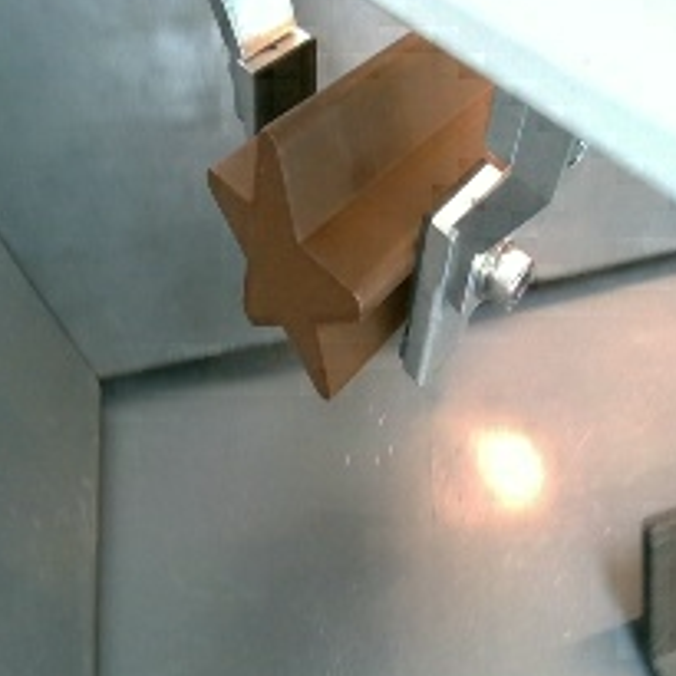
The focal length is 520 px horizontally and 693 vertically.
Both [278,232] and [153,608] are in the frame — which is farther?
[153,608]

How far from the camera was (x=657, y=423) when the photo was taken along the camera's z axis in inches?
10.23

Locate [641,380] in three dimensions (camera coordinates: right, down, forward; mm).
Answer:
(158, 17, 274)

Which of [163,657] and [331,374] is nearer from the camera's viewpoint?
[331,374]

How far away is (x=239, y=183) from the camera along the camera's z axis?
0.138 m

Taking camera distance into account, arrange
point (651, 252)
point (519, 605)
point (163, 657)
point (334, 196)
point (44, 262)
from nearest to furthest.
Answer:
point (334, 196) → point (163, 657) → point (519, 605) → point (44, 262) → point (651, 252)

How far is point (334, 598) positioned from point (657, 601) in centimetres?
12.1

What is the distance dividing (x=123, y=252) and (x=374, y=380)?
13.1cm

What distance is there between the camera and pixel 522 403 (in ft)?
0.856

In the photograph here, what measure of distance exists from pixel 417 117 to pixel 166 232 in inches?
5.81

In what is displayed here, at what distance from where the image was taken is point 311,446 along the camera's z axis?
0.241 metres

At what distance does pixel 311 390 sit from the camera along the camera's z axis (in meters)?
0.258

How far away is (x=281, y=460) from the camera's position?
23.6 cm

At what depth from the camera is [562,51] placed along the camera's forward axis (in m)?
0.064

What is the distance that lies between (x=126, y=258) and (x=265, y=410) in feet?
0.280

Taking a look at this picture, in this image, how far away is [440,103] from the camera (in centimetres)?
14.6

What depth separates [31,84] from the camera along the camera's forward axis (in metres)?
0.232

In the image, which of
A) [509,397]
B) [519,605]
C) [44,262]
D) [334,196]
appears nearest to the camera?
[334,196]

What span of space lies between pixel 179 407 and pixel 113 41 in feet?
0.432

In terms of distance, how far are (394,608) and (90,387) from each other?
15.5 cm

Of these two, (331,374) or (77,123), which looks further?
(77,123)

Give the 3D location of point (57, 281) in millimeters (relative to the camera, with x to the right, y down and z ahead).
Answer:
(-131, -20, 237)

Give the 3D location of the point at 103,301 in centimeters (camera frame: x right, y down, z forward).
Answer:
(-11.1, -1.3, 24.1)
